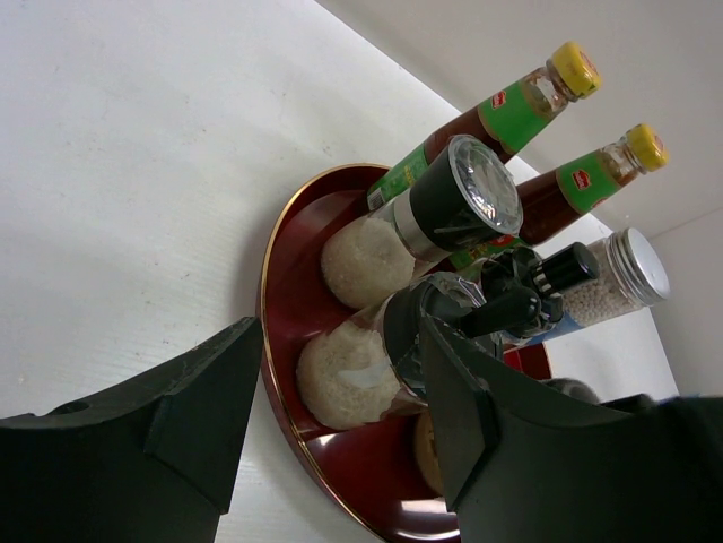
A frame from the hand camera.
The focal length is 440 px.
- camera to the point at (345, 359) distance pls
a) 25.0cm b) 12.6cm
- a)
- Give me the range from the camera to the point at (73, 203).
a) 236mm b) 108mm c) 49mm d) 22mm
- a)
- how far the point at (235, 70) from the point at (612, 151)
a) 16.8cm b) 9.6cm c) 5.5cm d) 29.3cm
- d)
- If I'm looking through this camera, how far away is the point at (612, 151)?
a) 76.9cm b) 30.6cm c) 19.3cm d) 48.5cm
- b)
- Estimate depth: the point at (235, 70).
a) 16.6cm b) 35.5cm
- b)
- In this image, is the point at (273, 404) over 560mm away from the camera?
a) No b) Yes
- a)
